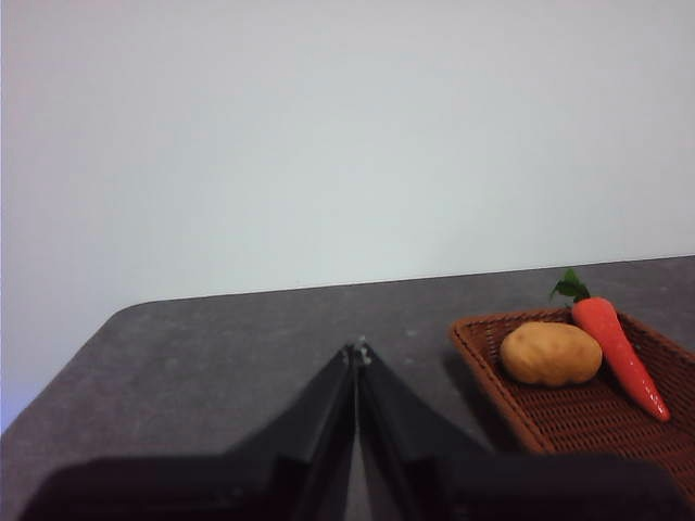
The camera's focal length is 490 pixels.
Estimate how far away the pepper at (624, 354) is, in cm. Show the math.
True span: about 17.2 cm
Edge pixels: (564, 278), (668, 410)
Span in the image = sqrt((668 - 564)^2 + (410 - 278)^2) = 168 px
Depth = focal length * true span / span in the image = 490 * 17.2 / 168 = 50.2 cm
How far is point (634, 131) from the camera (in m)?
0.800
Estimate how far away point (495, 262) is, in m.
0.845
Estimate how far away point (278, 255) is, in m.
0.788
